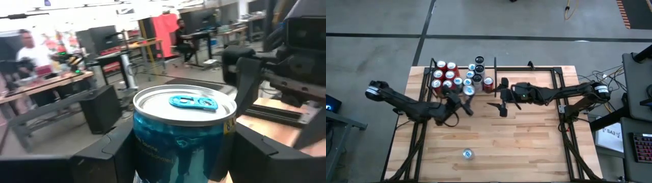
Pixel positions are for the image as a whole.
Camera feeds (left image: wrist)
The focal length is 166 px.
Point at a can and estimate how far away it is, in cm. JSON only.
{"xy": [184, 133], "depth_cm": 6.6}
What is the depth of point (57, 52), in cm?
320.5
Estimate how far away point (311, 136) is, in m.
0.140
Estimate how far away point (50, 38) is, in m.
3.355
